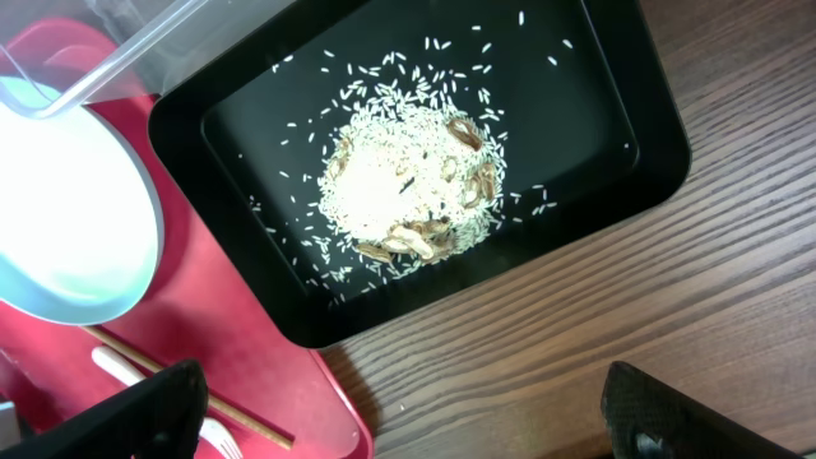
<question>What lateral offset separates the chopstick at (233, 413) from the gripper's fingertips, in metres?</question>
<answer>Left 0.150 metres</answer>
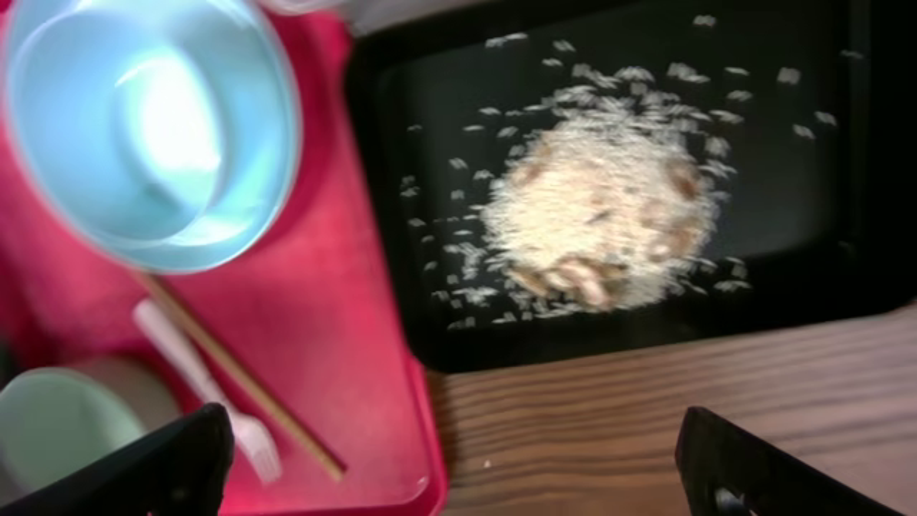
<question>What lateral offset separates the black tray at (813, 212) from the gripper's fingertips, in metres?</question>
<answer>Right 0.198 metres</answer>
